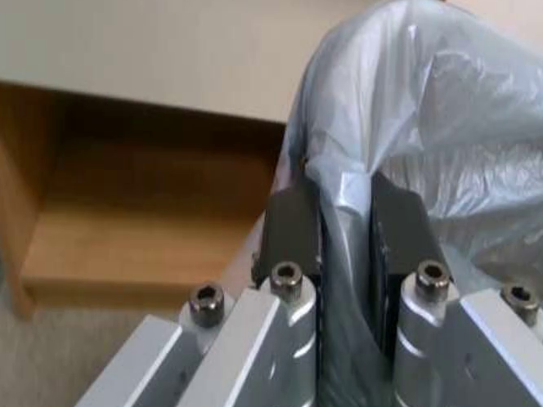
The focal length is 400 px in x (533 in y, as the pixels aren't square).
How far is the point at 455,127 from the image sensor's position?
0.140 metres

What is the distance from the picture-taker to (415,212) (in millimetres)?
105

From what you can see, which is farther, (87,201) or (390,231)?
(87,201)

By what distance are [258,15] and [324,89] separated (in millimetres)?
217

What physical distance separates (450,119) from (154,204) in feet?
1.569

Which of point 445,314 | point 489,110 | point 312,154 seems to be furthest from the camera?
point 489,110

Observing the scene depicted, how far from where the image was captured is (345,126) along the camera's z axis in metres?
0.110

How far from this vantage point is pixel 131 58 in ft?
1.069

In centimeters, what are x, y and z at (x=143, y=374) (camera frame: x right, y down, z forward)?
(-2.4, 2.4, 7.7)

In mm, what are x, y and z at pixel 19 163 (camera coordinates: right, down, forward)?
(-266, -32, 431)

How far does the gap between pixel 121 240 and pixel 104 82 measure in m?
0.217

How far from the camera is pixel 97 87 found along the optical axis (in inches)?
13.33

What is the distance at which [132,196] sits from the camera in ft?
1.825

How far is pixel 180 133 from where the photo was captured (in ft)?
2.112

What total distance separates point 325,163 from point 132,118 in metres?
0.581

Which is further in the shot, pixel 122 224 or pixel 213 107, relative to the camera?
pixel 122 224

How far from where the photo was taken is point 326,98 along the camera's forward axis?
11.5 cm

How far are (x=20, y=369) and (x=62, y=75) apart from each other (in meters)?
0.288

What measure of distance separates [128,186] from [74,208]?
0.071 meters

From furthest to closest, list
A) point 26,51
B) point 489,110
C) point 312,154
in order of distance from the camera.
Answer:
1. point 26,51
2. point 489,110
3. point 312,154

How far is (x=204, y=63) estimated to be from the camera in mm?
335

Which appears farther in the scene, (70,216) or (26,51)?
(70,216)

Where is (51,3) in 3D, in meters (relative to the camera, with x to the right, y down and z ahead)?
(-0.162, -0.111, 0.294)
